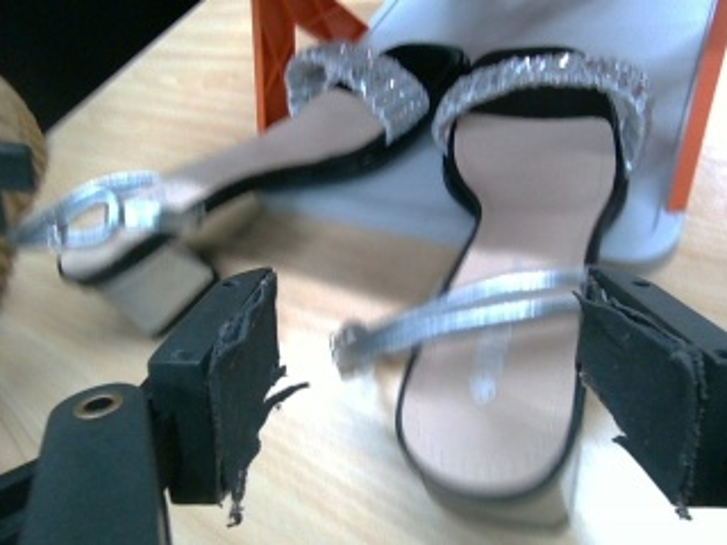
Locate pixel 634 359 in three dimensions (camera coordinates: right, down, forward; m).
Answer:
(0.044, 0.014, 0.078)

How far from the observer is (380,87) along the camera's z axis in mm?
263

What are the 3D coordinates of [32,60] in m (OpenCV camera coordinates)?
(-0.532, -0.343, 0.814)

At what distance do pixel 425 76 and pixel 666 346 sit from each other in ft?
0.847

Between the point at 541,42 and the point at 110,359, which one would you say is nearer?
the point at 110,359

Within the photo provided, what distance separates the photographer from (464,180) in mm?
222

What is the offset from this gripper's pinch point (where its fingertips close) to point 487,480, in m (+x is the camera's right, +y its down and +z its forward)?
(0.019, 0.049, 0.019)

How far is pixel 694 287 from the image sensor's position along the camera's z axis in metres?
0.191

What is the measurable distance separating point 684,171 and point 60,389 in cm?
32.2

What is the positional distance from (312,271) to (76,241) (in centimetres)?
11.3

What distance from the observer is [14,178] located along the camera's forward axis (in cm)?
25.2

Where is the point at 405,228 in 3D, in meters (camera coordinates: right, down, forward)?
(0.022, -0.023, 0.254)

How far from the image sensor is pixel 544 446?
0.132m

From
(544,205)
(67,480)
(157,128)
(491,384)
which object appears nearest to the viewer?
(67,480)

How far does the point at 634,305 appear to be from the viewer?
0.082 meters

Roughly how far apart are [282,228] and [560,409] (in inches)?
7.75

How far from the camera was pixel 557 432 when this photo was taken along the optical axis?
134 millimetres

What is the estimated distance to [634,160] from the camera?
8.81 inches

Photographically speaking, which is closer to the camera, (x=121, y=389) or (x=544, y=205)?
(x=121, y=389)

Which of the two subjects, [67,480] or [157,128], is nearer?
[67,480]

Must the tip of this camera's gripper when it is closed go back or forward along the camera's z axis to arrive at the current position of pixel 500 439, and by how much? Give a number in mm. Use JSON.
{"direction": "forward", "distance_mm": 24}

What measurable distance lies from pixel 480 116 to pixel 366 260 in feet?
0.304

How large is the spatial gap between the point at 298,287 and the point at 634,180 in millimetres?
170

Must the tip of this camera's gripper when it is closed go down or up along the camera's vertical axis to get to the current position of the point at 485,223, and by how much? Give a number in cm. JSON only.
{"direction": "up", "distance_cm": 2.6}

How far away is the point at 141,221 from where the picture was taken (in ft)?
0.770

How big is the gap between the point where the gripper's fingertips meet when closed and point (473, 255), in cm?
8.3

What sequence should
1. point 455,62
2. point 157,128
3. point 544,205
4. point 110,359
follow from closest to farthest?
point 544,205
point 110,359
point 455,62
point 157,128
